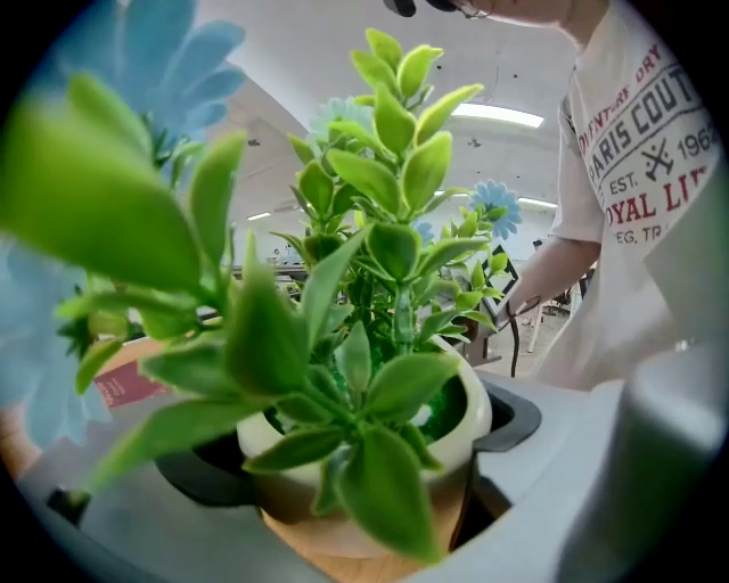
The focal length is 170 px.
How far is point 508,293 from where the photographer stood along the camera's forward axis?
15.2cm

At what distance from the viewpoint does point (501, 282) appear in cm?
15.5

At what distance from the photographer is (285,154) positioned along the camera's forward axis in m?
2.59

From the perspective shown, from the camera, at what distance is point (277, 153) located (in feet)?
8.29

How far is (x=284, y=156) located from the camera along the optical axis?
104.12 inches
